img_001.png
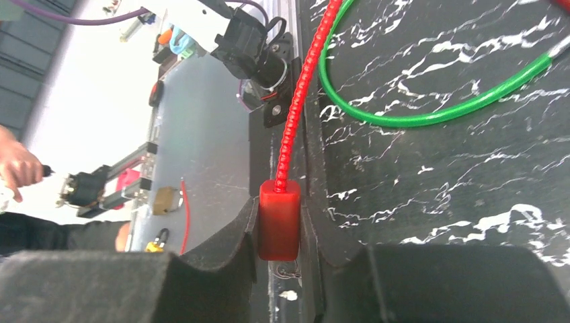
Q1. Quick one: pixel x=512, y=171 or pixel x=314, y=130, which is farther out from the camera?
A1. Pixel x=314, y=130.

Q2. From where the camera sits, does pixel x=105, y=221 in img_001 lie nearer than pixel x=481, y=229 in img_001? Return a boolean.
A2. False

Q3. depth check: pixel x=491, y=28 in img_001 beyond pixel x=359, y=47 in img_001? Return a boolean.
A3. False

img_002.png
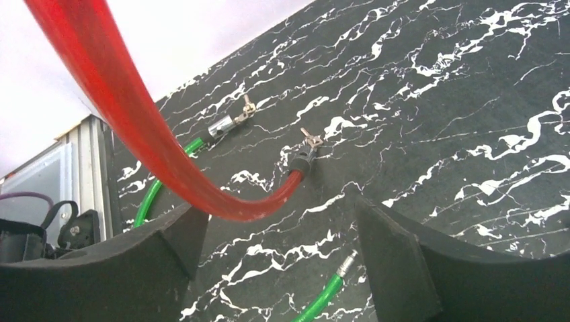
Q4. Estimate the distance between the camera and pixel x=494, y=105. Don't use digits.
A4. Thirty-four centimetres.

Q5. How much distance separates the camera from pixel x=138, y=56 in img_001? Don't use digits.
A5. One hundred thirty-two centimetres.

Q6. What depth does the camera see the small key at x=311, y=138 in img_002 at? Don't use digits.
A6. Forty centimetres.

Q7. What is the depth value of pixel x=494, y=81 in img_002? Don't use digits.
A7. Thirty-five centimetres.

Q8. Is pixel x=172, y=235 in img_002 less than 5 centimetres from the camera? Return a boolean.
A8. False

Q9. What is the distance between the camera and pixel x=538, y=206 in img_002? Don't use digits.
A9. Twenty-eight centimetres.

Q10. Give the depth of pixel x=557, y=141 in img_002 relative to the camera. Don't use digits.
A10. Thirty centimetres.

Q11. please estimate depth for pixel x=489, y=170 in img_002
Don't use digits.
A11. Thirty-one centimetres.

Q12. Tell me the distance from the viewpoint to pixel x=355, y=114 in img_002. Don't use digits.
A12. Forty centimetres.

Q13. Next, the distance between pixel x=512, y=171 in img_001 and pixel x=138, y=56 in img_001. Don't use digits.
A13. One hundred forty-five centimetres.

